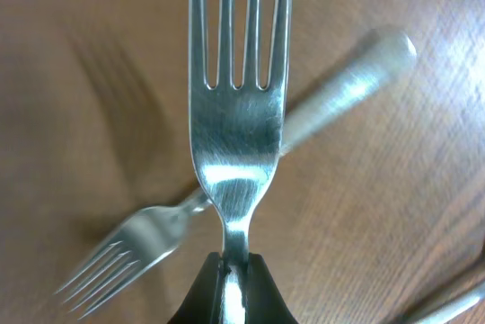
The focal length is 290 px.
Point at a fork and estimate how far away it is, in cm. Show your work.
Pixel: (236, 112)
Edge pixels: (193, 160), (277, 161)
Size in pixels = √((277 − 193)² + (161 − 160)²) = 84 px
Physical size ≈ 2.5 cm
Distance = focal length × physical size ÷ size in pixels = 290 × 2.5 ÷ 84 = 8.6 cm
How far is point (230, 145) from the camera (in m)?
0.084
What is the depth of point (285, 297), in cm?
15.4
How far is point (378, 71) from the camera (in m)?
0.126
